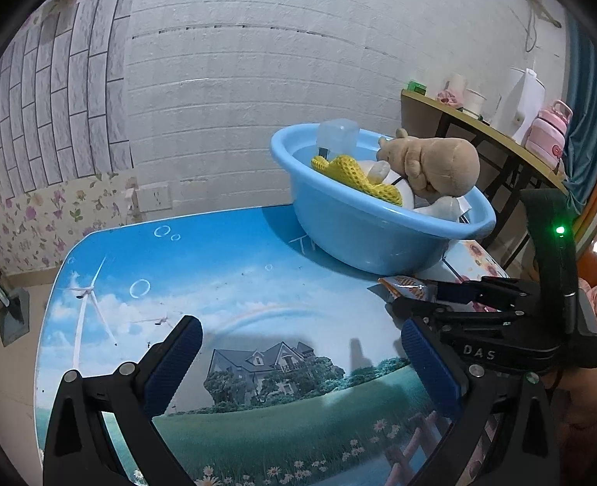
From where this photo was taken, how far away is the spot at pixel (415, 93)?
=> Roughly 24.3in.
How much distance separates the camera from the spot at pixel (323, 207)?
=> Roughly 7.0in.
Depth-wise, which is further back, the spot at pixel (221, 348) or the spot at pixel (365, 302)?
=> The spot at pixel (365, 302).
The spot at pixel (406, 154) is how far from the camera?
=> Roughly 6.4in.
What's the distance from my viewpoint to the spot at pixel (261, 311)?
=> Roughly 7.1in.
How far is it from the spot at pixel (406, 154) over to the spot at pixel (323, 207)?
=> Roughly 3.1in.
